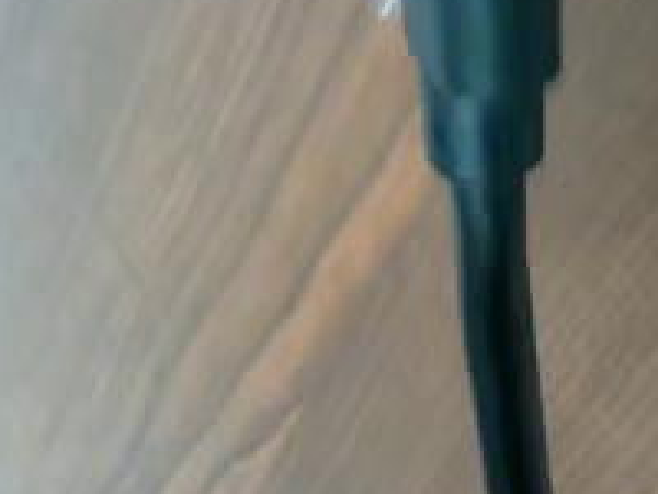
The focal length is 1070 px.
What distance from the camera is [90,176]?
378 millimetres

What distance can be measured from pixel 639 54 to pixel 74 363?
245 millimetres

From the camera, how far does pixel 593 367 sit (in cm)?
21.6

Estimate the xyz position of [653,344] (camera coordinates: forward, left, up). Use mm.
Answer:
(204, -64, -19)

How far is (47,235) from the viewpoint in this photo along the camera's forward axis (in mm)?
401

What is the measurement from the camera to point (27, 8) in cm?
41.2

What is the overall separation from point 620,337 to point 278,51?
134 millimetres

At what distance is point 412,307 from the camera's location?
25.8 centimetres

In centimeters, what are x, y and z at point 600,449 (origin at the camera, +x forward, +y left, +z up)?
(21.4, -5.6, -4.2)

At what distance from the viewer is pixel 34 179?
16.06 inches

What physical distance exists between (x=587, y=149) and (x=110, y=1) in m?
0.203

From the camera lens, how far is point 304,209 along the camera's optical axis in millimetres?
290

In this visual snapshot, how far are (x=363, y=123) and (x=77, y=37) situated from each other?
0.150 m

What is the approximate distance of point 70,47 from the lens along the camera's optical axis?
389 millimetres

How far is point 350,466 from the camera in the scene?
0.274 m

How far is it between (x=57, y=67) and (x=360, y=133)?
0.161 meters

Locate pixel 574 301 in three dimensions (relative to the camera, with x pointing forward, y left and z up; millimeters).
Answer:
(220, -52, -11)
